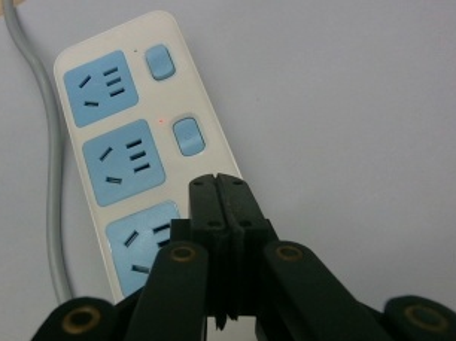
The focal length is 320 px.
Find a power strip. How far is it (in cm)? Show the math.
Position in the image: (148, 139)
Edge pixels: (79, 171), (221, 132)
Span in pixels = √((221 - 79)² + (171 - 132)²) = 147 px
Actual span ≈ 7.0 cm
Depth = focal length · actual span / span in pixels = 320 · 7.0 / 147 = 15.2 cm
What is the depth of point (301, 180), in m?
0.17
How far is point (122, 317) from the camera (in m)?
0.06
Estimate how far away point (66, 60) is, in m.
0.17
